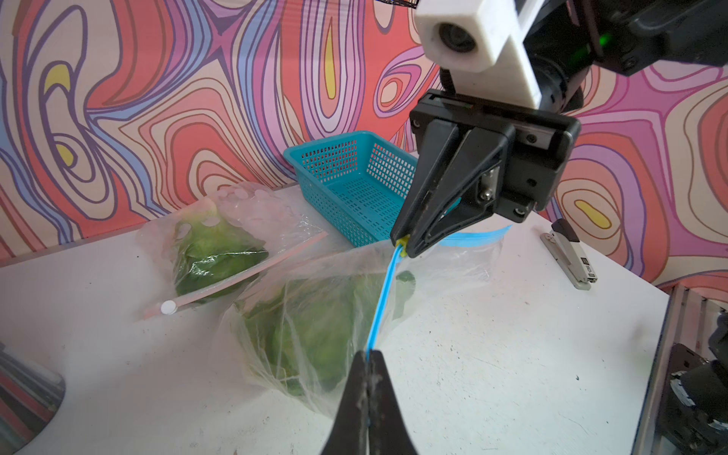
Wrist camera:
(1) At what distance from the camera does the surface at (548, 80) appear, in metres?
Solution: Maybe 0.175 metres.
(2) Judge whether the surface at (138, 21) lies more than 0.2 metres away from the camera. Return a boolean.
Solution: True
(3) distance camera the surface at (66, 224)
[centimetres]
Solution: 43.2 centimetres, roughly.
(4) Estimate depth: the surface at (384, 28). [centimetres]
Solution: Its depth is about 61.1 centimetres.
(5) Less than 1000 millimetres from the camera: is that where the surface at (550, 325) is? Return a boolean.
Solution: True
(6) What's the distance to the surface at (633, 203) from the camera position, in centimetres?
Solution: Around 59.5 centimetres.
